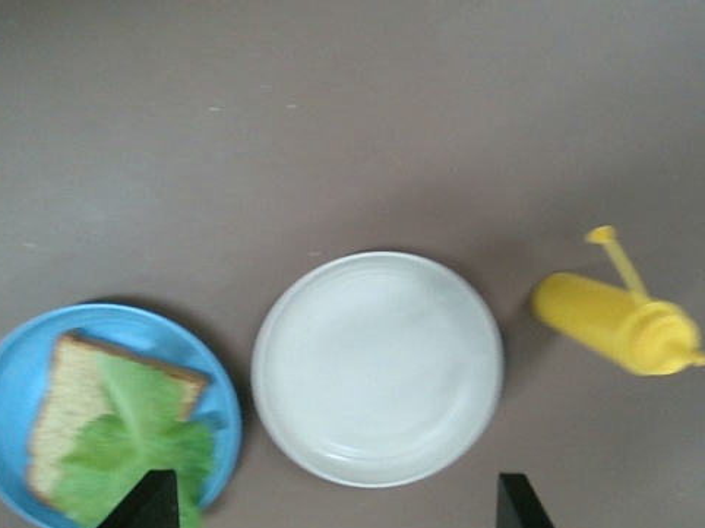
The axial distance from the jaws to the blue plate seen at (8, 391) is 277 millimetres.
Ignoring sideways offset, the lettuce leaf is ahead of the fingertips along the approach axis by 256 millimetres.
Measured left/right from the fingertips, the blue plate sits 281 millimetres left.
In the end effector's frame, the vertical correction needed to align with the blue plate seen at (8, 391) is 58 millimetres down.
